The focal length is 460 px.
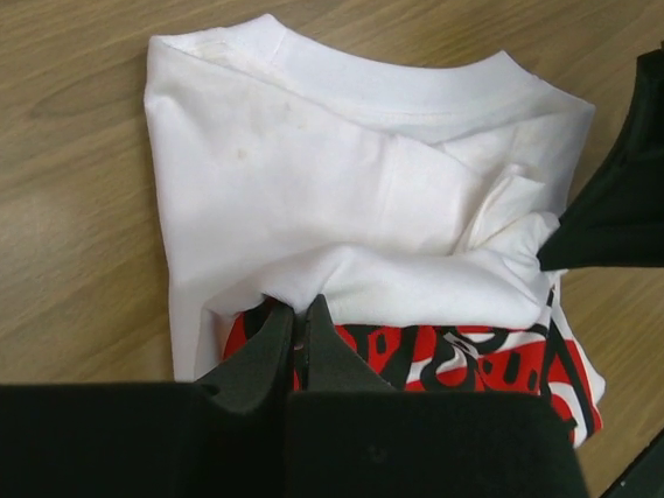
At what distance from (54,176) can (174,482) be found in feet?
0.581

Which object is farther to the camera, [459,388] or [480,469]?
[459,388]

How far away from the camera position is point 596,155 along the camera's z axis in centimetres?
31.4

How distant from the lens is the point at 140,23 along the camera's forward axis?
7.21 inches

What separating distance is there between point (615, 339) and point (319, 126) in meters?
0.285

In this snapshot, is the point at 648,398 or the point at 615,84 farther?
the point at 648,398

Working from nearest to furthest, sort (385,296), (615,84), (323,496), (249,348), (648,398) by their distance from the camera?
(323,496) → (249,348) → (385,296) → (615,84) → (648,398)

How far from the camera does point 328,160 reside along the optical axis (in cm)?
21.6

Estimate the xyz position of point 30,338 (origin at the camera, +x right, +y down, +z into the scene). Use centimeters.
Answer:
(-12.0, 3.6, 17.8)

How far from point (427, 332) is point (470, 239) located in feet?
0.201

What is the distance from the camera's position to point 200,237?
0.195 meters

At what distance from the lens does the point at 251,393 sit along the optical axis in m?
0.071

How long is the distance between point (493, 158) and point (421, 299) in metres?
0.124

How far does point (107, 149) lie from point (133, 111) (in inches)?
0.75

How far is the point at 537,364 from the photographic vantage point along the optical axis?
0.832 ft

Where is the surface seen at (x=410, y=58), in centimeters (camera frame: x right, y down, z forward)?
(4.1, -10.1, 24.1)

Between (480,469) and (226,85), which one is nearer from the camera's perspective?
(480,469)

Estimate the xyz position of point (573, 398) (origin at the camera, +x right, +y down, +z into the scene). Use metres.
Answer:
(0.140, 0.086, 0.265)

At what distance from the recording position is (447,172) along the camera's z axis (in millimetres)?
245

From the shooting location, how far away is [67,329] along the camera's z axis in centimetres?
18.3

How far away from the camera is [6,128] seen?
0.548 ft

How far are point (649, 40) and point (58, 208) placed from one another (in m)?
0.390

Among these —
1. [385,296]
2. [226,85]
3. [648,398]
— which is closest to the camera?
[385,296]
